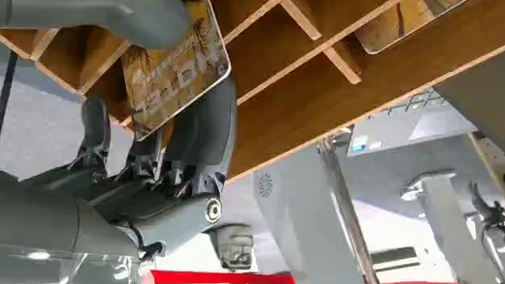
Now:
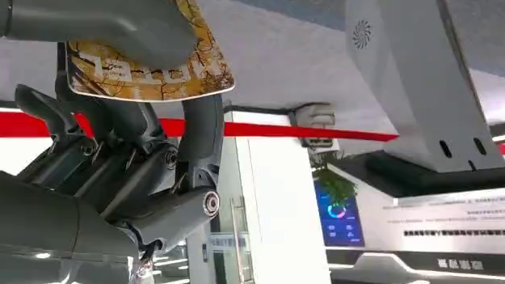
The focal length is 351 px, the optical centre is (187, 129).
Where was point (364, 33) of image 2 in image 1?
[267, 185]
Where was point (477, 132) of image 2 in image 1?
[355, 283]
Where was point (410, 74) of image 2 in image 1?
[303, 228]
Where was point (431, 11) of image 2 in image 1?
[317, 173]
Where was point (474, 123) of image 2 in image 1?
[353, 275]
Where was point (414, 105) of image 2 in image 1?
[305, 257]
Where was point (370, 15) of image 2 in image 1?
[271, 171]
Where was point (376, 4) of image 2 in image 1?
[276, 163]
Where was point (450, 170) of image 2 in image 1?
out of view
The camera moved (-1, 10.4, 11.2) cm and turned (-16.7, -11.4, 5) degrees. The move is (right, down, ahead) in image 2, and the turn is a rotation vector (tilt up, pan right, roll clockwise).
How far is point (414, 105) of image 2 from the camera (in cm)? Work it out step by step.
Match in image 1: (305, 257)
Lens distortion: small
Without the rotation = (305, 257) rotated by (16.7, 11.4, -5) degrees = (387, 142)
Disparity in y = 142 − 105 = 37 px
Pixels from centre = 142 − 129 = 13 px
Depth = (focal length × move down − pixels from centre × move ahead) / disparity = (351 × 10.4 − 13 × 11.2) / 37 = (3650.4 − 145.6) / 37 = 3504.8 / 37 = 94.7 cm
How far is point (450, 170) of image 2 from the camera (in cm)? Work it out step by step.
Match in image 1: out of view, so can't triangulate
Depth ≈ 86.1 cm
